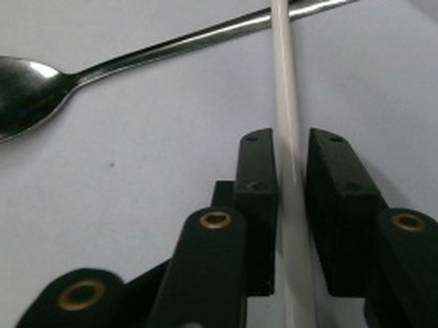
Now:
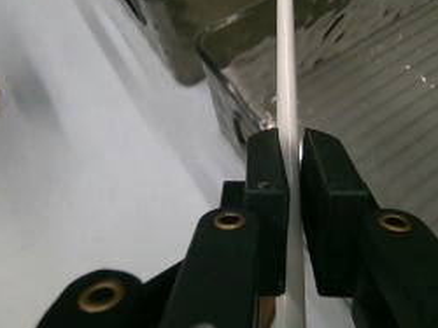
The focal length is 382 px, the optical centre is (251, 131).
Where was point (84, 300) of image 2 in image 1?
on the gripper
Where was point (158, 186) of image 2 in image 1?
out of view
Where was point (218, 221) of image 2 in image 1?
on the gripper
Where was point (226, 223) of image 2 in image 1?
on the gripper
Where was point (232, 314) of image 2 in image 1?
on the gripper
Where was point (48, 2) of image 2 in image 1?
out of view
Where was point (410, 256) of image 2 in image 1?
on the gripper
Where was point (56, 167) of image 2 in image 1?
out of view
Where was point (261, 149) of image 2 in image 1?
on the gripper
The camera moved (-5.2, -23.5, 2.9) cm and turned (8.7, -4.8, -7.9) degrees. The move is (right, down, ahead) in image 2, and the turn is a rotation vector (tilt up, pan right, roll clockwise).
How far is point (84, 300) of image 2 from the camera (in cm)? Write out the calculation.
Match in image 1: it moves with the camera, so can't triangulate
Estimated depth: about 5.5 cm
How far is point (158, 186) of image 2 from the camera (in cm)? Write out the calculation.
Match in image 1: out of view, so can't triangulate
Estimated depth: about 22.3 cm
